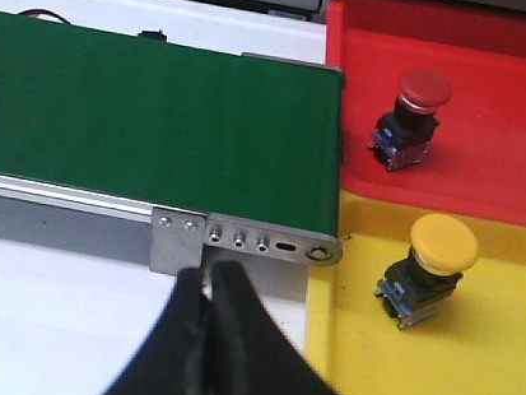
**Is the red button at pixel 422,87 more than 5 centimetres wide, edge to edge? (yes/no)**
No

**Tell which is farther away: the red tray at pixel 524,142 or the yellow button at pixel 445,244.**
The red tray

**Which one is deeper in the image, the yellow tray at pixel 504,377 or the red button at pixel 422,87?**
The red button

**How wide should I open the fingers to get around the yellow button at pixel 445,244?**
About 3.5 centimetres

